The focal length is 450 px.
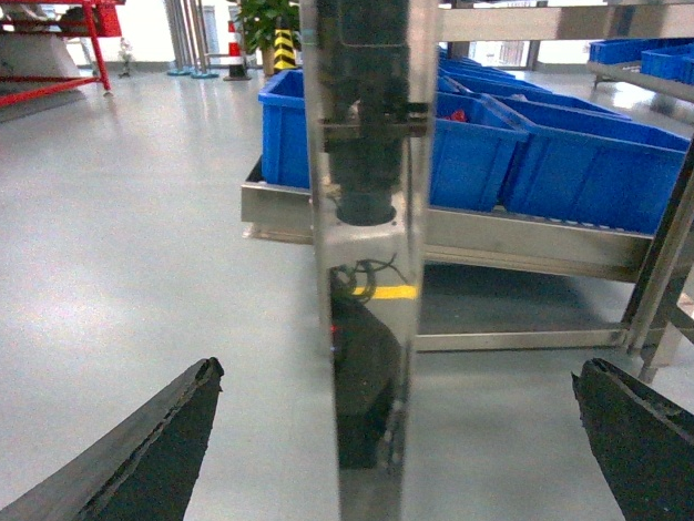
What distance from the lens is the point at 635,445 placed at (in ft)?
0.26

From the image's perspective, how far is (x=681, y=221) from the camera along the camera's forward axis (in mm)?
752

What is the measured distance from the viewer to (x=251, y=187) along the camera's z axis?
78.8cm

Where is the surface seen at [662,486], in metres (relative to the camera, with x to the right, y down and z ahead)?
(0.054, 0.039, 0.074)

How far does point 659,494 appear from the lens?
75 mm

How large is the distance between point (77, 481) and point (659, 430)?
94 mm

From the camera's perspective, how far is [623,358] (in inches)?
36.46

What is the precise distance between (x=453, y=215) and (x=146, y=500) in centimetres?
78.5

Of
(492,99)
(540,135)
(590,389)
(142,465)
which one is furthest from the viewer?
(492,99)

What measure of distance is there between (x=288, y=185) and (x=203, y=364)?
0.77 metres

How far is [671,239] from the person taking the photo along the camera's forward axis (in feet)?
2.54

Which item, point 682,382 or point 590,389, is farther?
point 682,382

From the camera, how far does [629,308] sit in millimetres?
891

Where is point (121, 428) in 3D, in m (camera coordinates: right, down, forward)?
(-0.039, 0.029, 0.075)

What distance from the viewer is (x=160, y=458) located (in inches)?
3.04

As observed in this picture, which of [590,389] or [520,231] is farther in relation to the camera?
[520,231]

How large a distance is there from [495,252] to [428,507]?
46.8 cm
